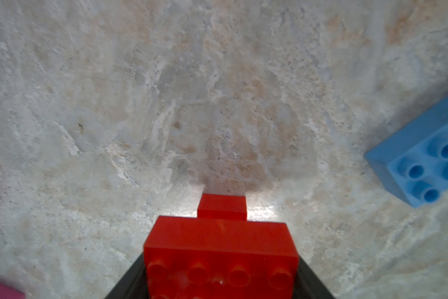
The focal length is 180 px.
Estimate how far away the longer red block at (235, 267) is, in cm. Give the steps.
Physical span ≈ 5.5 cm
Endpoints: (145, 261), (295, 271)
Span in the image = sqrt((295 - 145)^2 + (271 - 261)^2) = 150 px
Distance from the camera = focal length * physical span / span in the image = 180 * 5.5 / 150 = 6.6 cm
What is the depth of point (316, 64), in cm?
10.7
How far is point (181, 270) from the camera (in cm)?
6.8
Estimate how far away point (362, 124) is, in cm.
11.4
